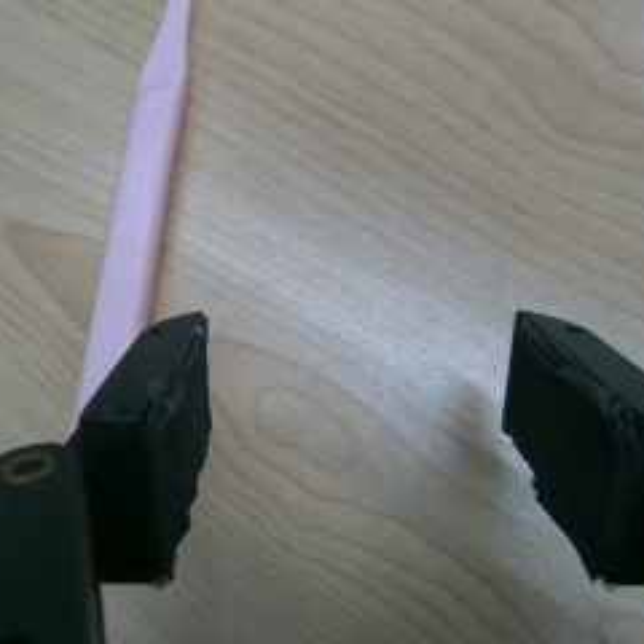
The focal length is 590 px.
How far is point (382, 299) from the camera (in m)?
0.135
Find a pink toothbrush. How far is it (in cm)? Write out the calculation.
Pixel: (135, 229)
Edge pixels: (116, 204), (166, 214)
Span in pixels = √((166 - 116)² + (214 - 204)²) = 51 px
Actual span ≈ 1.2 cm
Distance from the camera = focal length · actual span / span in pixels = 590 · 1.2 / 51 = 13.9 cm
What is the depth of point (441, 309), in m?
0.133
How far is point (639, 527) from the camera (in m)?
0.070
